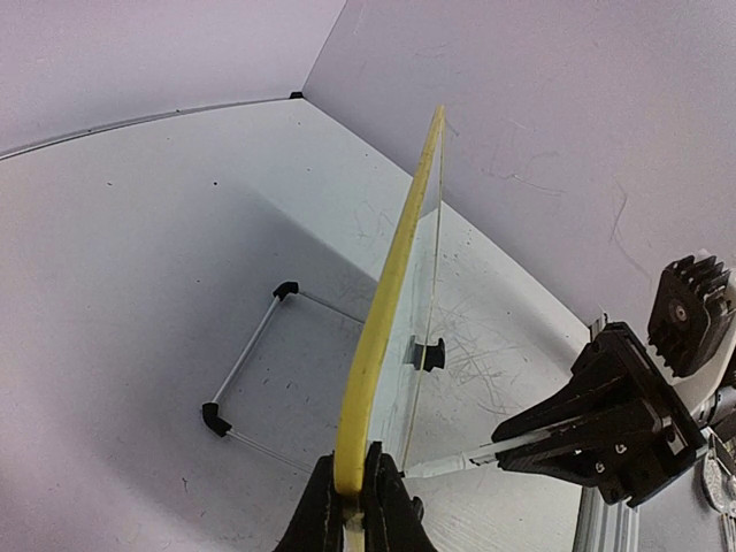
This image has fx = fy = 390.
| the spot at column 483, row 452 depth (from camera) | 16.7 centimetres |
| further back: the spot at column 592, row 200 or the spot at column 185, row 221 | the spot at column 592, row 200 |
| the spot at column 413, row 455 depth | 29.7 centimetres |
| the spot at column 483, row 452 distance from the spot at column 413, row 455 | 14.7 centimetres |
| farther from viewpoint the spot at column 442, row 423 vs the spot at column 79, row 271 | the spot at column 442, row 423 |
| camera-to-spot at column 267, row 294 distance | 34.7 centimetres |
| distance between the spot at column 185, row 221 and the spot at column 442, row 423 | 31.2 centimetres |
